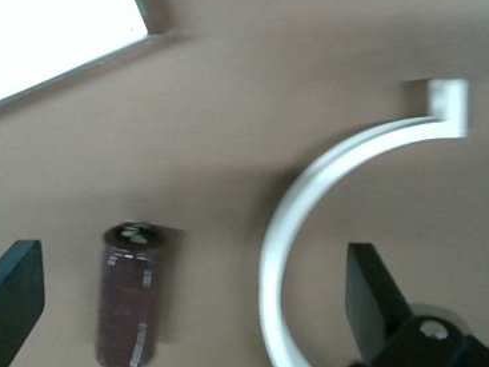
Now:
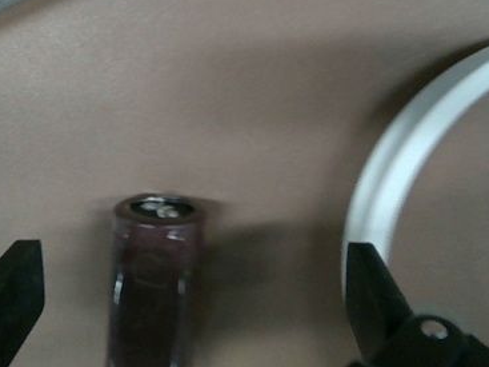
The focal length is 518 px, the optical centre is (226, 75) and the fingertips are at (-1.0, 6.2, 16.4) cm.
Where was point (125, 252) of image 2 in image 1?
[108, 267]
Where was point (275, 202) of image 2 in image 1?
[214, 231]
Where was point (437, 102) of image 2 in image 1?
[316, 176]
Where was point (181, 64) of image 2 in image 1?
[152, 133]
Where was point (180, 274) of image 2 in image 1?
[146, 282]
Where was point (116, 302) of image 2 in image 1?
[103, 299]
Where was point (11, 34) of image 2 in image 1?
[36, 109]
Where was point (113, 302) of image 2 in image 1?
[101, 299]
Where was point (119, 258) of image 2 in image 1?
[104, 270]
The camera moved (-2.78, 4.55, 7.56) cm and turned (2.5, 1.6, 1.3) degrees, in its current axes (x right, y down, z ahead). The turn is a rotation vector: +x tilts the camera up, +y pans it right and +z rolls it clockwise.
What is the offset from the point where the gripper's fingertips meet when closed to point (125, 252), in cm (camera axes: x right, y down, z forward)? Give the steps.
Match in image 1: (108, 267)
Lens distortion: small
Corrected for the turn = (108, 267) rotated by (-2.5, -1.6, -1.3) degrees = (95, 297)
Shift in y = 297 − 252 = 45 px
Pixels from centre = 297 − 75 = 222 px
Depth = (focal length × move down − pixels from centre × move ahead) ÷ shift = (518 × 4.55 − 222 × 7.56) ÷ 45 = (2356.9 − 1678.32) ÷ 45 = 678.58 ÷ 45 = 15.1 cm
Right of the camera = (x − centre x) × depth ÷ focal length = (125 − 226) × 15.1 ÷ 518 = -2.9 cm
Down from the camera = (y − centre y) × depth ÷ focal length = (252 − 75) × 15.1 ÷ 518 = 5.2 cm
From the fingertips = (right, down, depth) − fingertips = (-2.9, 5.2, 15.1) − (-1.0, 6.2, 16.4) = (-1.9, -1.0, -1.3) cm
Between the fingers? maybe
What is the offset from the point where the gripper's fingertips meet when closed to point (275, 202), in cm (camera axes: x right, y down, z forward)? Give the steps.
Match in image 1: (214, 231)
Lens distortion: small
Corrected for the turn = (214, 231) rotated by (-2.5, -1.6, -1.3) degrees = (203, 257)
Shift in x = 203 − 275 = -72 px
Pixels from centre = 203 − 226 = -23 px
Depth = (focal length × move right − pixels from centre × move ahead) ÷ shift = (518 × (-2.78) − (-23) × 7.56) ÷ (-72) = (-1440.04 − (-173.88)) ÷ (-72) = -1266.16 ÷ (-72) = 17.6 cm
Right of the camera = (x − centre x) × depth ÷ focal length = (275 − 226) × 17.6 ÷ 518 = 1.7 cm
Down from the camera = (y − centre y) × depth ÷ focal length = (202 − 75) × 17.6 ÷ 518 = 4.3 cm
From the fingertips = (right, down, depth) − fingertips = (1.7, 4.3, 17.6) − (-1.0, 6.2, 16.4) = (2.7, -1.9, 1.2) cm
Between the fingers? maybe
